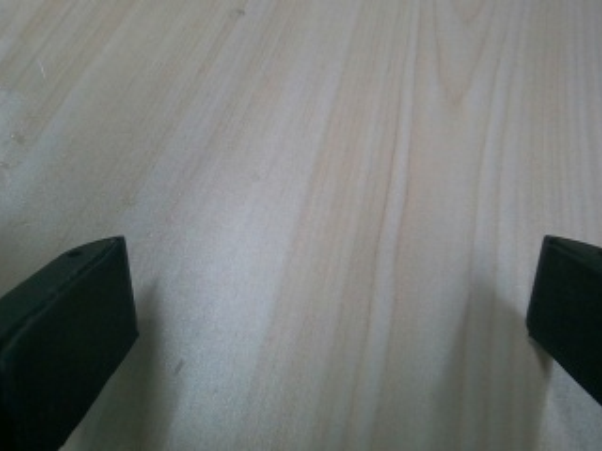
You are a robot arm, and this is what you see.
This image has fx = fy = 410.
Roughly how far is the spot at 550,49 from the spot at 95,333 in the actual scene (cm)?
About 16.4 centimeters.
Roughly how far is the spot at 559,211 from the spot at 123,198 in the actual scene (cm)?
About 12.0 centimeters.
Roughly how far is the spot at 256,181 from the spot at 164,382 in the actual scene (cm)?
About 5.7 centimeters.
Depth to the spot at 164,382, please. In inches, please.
About 3.5 inches.
